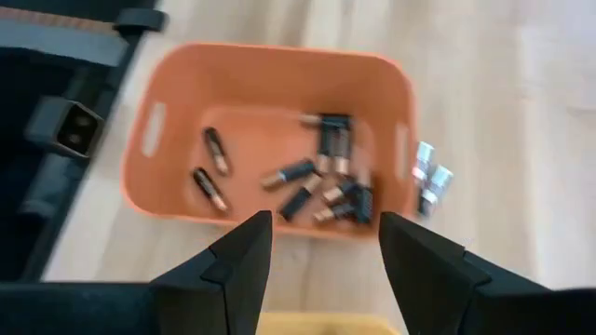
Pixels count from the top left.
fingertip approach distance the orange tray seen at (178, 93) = 17 centimeters
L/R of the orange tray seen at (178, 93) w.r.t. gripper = Left
